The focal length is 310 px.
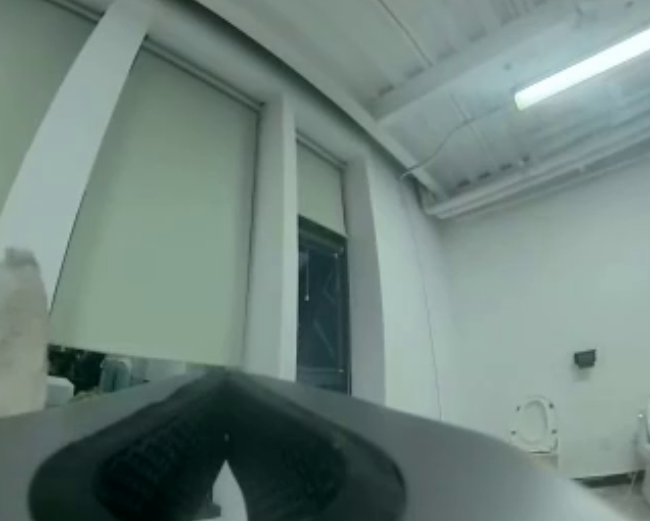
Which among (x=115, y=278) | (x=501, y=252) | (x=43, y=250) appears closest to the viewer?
(x=43, y=250)

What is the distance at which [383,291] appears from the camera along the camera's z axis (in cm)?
194.1

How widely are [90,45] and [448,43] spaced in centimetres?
198.7

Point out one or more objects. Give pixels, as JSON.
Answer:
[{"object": "wiper", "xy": [5, 338]}]

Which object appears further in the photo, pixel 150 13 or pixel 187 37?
pixel 187 37

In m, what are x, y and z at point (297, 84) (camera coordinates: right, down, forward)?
(-0.126, -1.075, 1.722)

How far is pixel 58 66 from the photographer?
2.493ft

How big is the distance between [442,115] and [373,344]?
1759 millimetres

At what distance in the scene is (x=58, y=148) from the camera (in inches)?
25.01

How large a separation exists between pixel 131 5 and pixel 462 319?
3.376m

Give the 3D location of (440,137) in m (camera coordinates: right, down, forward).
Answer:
(1.011, -0.994, 2.530)

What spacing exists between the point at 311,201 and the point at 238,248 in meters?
0.731

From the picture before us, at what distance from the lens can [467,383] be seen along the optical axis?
2.765m

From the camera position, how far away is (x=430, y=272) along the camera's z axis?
2.711 metres

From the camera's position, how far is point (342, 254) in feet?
6.934

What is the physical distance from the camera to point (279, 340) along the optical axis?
1180mm

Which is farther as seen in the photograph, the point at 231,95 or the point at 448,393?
the point at 448,393

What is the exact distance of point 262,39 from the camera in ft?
4.435
